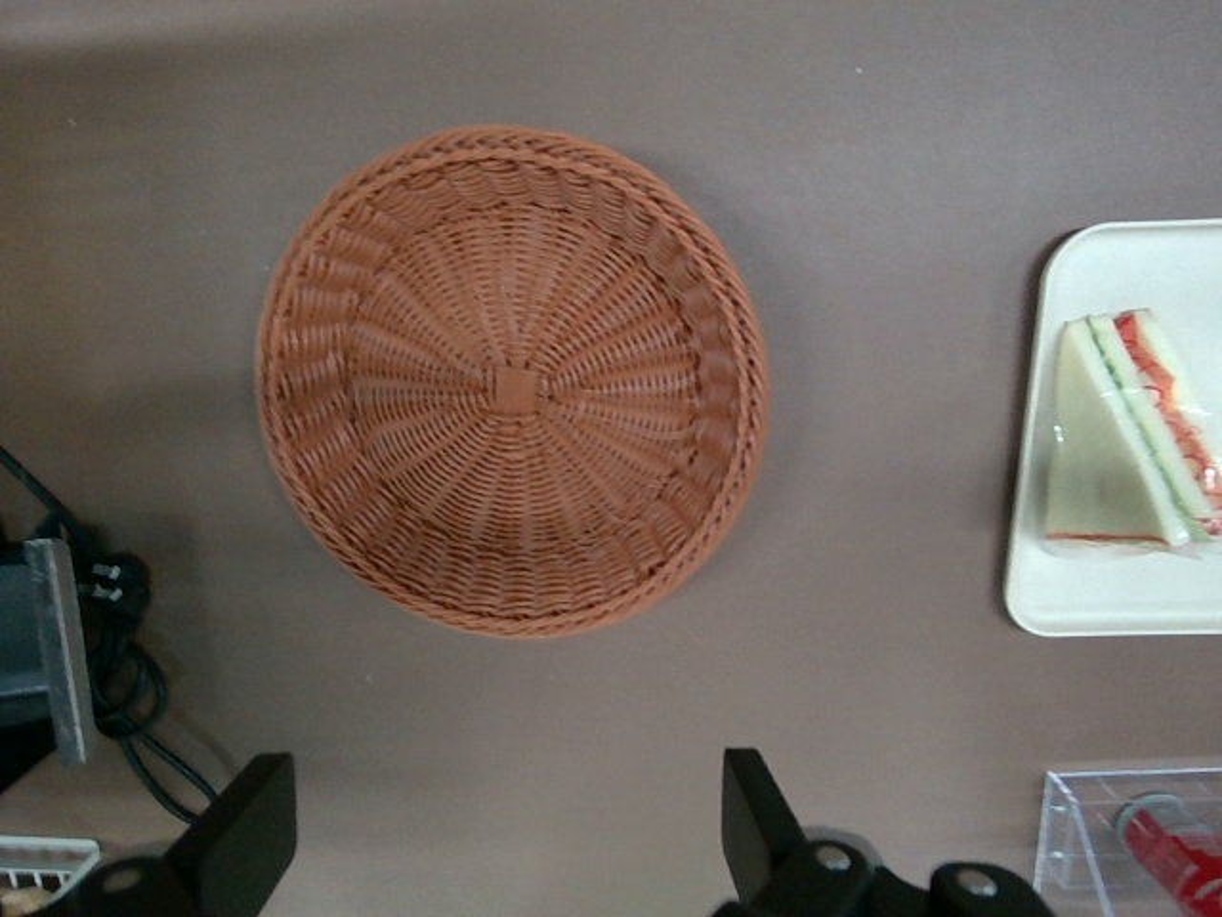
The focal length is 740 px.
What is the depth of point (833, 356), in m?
0.46
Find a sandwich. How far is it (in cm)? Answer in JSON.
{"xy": [1135, 472], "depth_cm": 39.9}
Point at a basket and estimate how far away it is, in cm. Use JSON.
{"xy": [516, 373], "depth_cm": 45.7}
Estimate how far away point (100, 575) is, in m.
0.49
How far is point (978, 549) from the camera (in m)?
0.49
